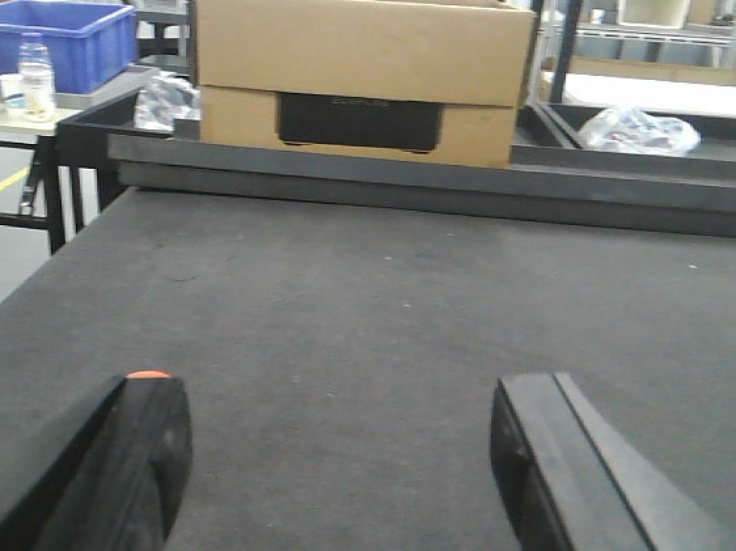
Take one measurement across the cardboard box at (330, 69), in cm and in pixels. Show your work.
Actual size ≈ 45.2 cm
Endpoints: (198, 59), (521, 85)
Size in the image = √((521 - 198)² + (85 - 59)²) = 324 px
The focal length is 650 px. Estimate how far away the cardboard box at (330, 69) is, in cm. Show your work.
Distance = focal length · actual size / size in the image = 650 · 45.2 / 324 = 90.7 cm
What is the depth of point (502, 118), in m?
0.935
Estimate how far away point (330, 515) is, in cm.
43.9
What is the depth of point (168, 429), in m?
0.099
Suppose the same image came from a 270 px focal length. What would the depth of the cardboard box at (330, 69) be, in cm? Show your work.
Distance = focal length · actual size / size in the image = 270 · 45.2 / 324 = 37.7 cm
